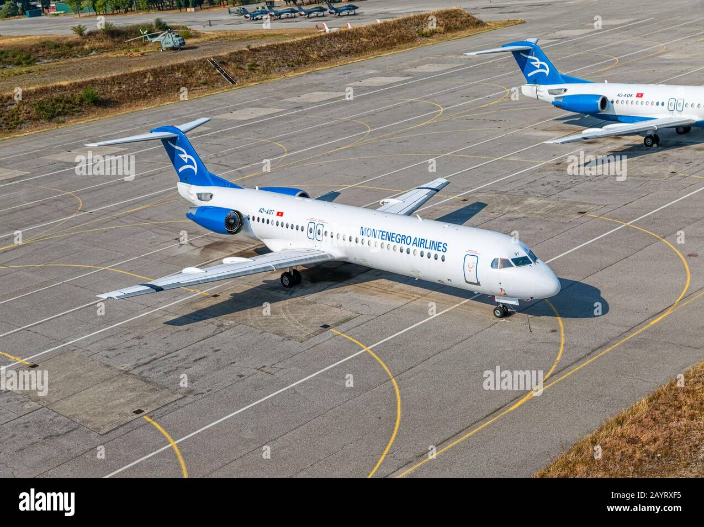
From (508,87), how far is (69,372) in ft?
180

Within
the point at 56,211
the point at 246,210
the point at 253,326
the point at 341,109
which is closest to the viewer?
the point at 253,326

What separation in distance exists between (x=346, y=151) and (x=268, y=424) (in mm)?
35602

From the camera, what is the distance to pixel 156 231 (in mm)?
43284

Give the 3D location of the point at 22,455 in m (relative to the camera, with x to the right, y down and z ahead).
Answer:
(-9.98, 5.84, 22.99)

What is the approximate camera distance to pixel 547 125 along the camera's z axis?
57257 mm

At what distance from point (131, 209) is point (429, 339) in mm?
26556

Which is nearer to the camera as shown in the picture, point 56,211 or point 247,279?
point 247,279

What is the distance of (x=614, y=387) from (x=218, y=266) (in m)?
16.9

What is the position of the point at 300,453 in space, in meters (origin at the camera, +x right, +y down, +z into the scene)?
(-1.50, 5.54, 22.09)

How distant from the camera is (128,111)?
3059 inches

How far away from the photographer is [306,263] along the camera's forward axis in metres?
32.8

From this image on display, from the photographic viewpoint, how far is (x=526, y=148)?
52656mm

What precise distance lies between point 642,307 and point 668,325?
1685 mm

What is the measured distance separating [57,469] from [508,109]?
166 feet

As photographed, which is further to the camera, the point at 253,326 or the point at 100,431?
the point at 253,326

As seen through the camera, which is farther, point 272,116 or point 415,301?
point 272,116

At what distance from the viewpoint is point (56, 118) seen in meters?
76.5

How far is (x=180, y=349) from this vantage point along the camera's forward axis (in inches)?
1147

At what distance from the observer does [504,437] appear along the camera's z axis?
72.5 ft

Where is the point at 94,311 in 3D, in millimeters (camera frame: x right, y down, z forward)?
(-11327, 2127, 33377)

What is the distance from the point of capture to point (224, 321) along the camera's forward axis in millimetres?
31362

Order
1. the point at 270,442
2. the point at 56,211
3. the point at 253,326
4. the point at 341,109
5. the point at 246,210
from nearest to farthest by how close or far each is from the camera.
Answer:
the point at 270,442 → the point at 253,326 → the point at 246,210 → the point at 56,211 → the point at 341,109
